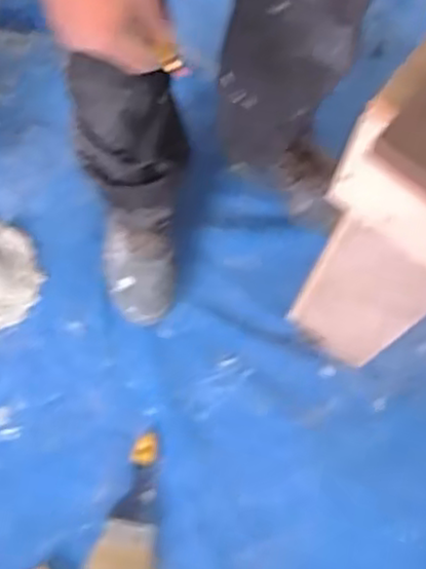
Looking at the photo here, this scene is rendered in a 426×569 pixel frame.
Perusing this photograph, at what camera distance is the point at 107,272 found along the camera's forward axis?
1.130 metres

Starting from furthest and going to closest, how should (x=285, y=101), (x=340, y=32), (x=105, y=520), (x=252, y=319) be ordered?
1. (x=252, y=319)
2. (x=105, y=520)
3. (x=285, y=101)
4. (x=340, y=32)

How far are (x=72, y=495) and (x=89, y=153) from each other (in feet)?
1.665

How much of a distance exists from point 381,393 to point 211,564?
0.360 meters

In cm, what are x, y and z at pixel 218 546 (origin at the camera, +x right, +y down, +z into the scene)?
(0.8, 38.3, 103.5)

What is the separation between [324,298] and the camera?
0.990 metres

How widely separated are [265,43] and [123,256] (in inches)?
15.65

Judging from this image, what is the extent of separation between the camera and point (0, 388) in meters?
1.108

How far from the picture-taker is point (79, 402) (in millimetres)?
1095

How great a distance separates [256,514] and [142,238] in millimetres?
447

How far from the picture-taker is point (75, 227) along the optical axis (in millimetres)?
1170

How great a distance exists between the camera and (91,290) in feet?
3.752

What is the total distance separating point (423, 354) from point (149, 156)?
0.530 metres

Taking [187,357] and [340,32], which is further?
[187,357]

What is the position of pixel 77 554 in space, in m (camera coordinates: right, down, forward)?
(-0.197, 0.391, 1.016)

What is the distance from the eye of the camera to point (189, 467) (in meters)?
1.066

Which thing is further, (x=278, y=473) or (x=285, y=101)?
(x=278, y=473)

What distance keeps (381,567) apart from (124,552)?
1.226 feet

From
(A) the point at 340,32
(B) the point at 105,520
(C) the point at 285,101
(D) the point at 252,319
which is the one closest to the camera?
(A) the point at 340,32

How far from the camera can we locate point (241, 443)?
42.91 inches

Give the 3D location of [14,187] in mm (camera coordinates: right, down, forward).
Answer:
(-333, -163, 1193)

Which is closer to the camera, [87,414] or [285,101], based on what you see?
[285,101]

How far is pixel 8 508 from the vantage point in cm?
105.4
